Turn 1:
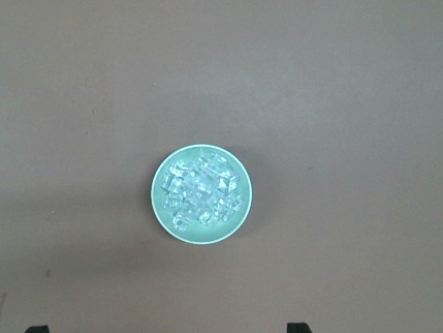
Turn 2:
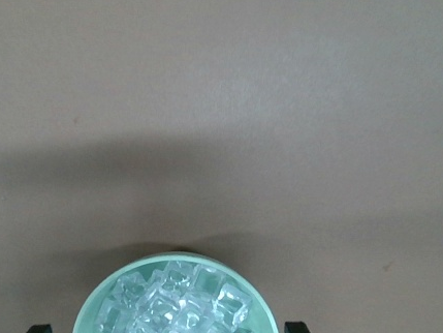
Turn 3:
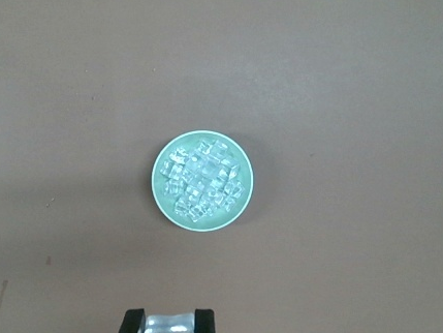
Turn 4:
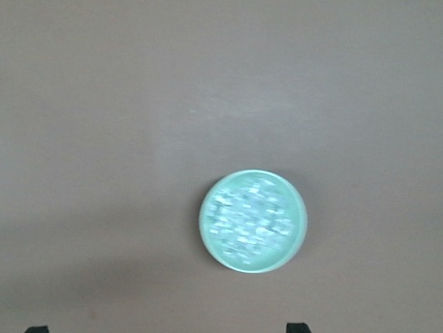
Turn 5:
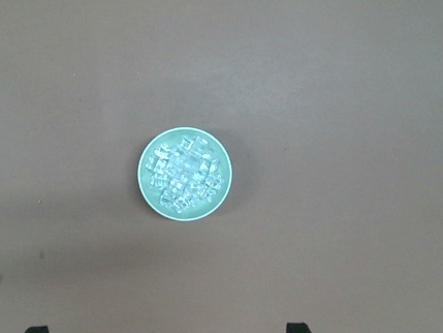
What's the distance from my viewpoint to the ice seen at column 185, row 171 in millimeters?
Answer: ~594 mm
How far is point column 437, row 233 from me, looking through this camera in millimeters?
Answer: ~673 mm
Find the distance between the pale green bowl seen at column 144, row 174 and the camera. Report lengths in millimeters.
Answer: ~580 mm
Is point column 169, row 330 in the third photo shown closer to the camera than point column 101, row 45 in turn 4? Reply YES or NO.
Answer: YES
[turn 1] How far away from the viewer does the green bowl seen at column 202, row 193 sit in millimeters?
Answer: ~556 mm
